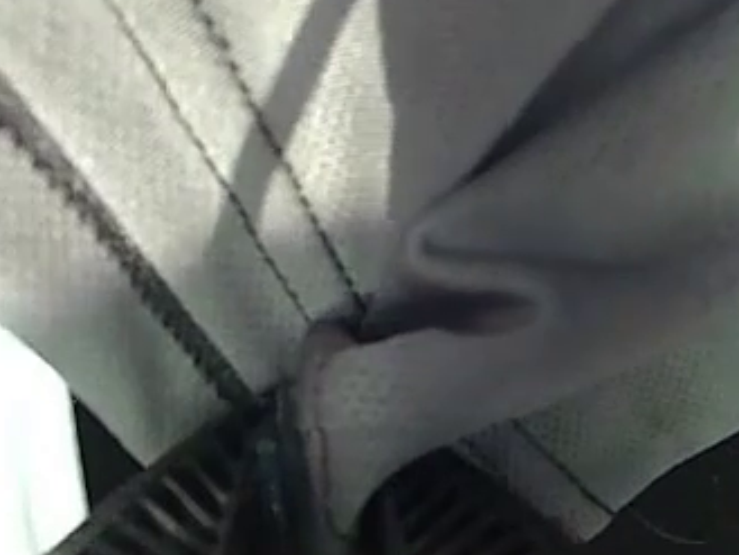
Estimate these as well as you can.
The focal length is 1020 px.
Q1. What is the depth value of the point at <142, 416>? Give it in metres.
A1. 0.132 m

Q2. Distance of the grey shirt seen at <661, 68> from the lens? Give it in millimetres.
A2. 116 mm

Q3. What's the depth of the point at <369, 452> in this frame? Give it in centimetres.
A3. 12.1 cm

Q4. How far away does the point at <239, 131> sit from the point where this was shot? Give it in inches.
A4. 4.6 in

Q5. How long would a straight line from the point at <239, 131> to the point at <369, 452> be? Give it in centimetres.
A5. 4.0 cm

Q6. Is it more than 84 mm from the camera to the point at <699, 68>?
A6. yes

